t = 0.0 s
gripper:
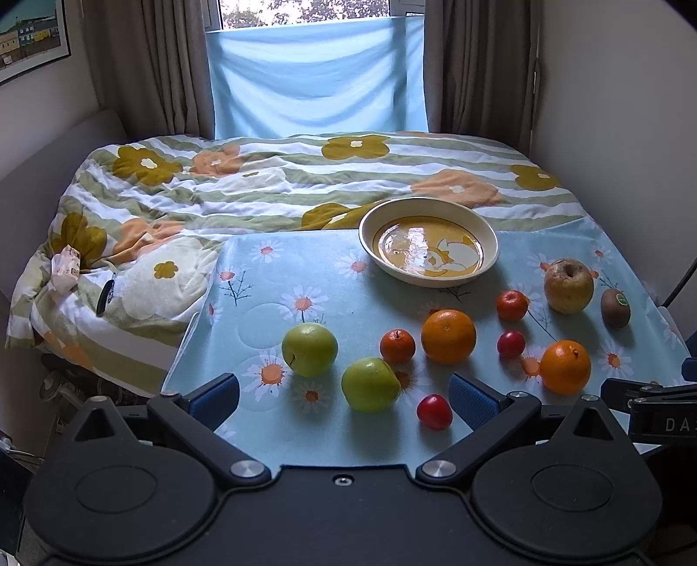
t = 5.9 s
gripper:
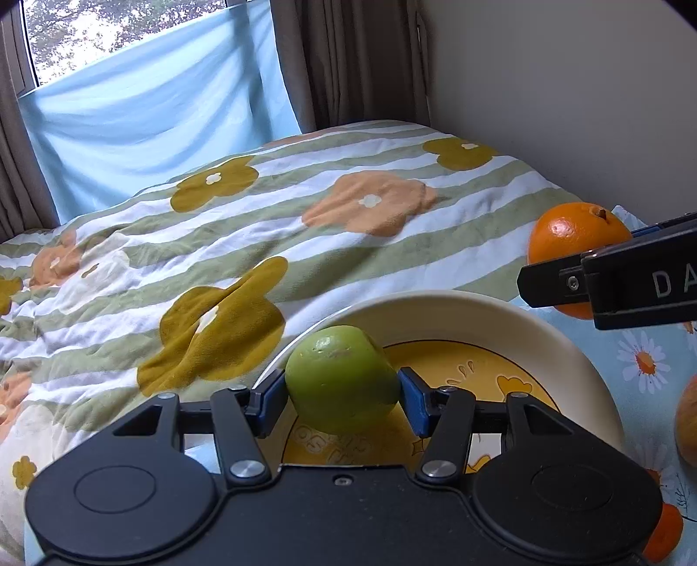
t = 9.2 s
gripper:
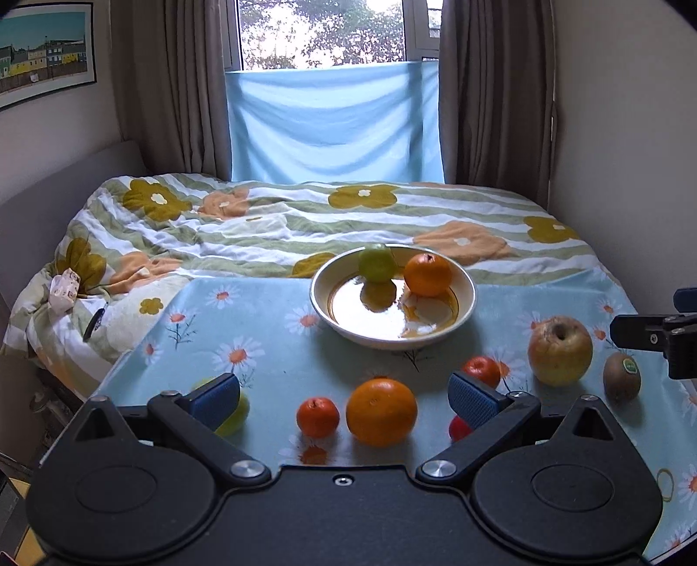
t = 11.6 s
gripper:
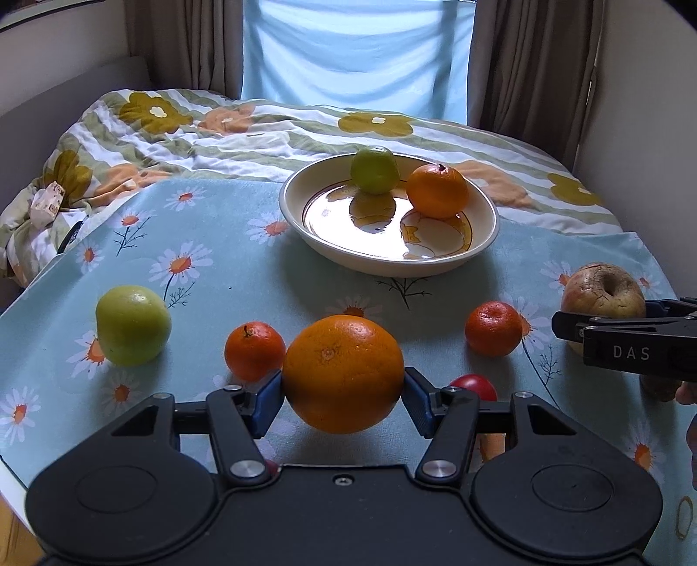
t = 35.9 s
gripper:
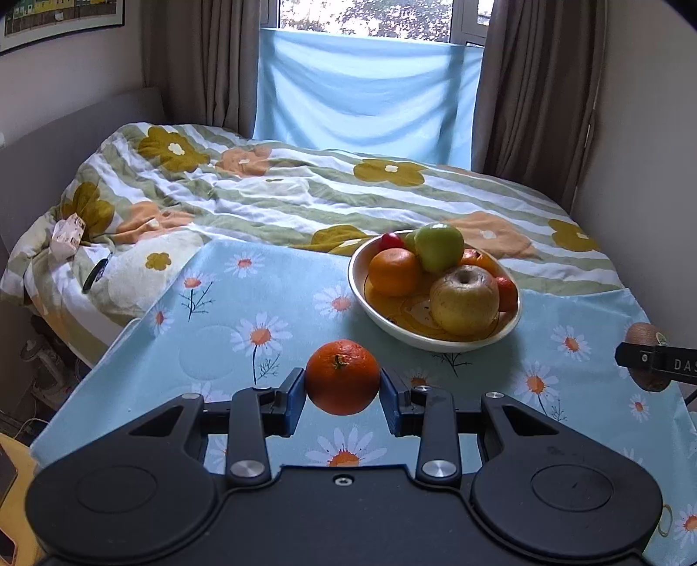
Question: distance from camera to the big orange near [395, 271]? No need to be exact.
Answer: about 34cm

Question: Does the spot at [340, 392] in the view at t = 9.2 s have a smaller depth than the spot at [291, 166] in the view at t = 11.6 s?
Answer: yes

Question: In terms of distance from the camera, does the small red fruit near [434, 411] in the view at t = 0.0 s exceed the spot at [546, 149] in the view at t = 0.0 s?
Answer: no

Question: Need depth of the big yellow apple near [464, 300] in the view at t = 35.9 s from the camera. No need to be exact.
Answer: about 29cm

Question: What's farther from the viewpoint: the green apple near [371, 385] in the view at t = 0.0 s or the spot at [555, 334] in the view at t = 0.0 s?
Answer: the spot at [555, 334] in the view at t = 0.0 s

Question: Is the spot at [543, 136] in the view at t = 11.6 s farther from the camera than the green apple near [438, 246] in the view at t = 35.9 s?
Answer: yes

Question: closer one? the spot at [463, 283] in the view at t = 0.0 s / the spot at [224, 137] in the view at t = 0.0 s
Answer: the spot at [463, 283] in the view at t = 0.0 s

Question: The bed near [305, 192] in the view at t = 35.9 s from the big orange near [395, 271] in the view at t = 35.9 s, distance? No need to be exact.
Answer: about 76cm

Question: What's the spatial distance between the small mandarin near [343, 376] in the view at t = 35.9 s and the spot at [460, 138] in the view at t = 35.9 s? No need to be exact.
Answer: about 168cm

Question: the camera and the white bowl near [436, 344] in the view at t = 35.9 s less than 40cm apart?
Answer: yes

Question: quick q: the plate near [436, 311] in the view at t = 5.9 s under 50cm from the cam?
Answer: yes

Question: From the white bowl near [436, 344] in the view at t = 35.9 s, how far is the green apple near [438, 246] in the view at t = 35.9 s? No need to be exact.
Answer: about 11cm

